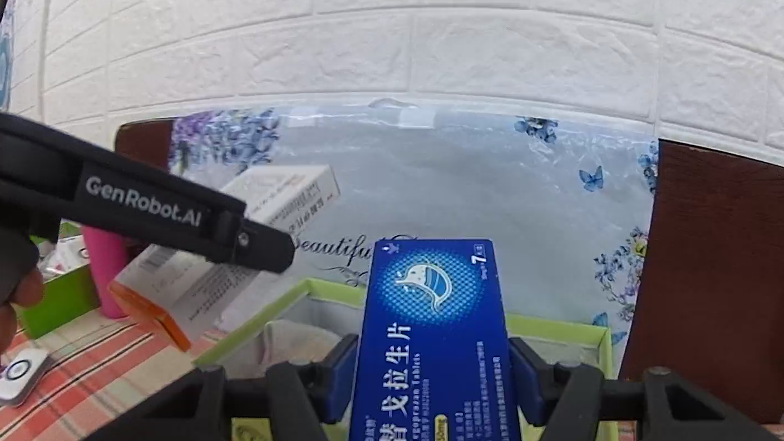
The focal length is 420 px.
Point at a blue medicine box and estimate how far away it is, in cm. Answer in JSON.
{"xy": [435, 384], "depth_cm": 12.2}
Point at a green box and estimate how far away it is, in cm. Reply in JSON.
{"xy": [333, 306], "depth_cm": 38.4}
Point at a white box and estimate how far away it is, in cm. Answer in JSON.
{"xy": [172, 291], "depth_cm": 13.6}
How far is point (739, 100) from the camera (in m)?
0.251
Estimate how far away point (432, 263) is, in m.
0.165
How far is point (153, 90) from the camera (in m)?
0.419
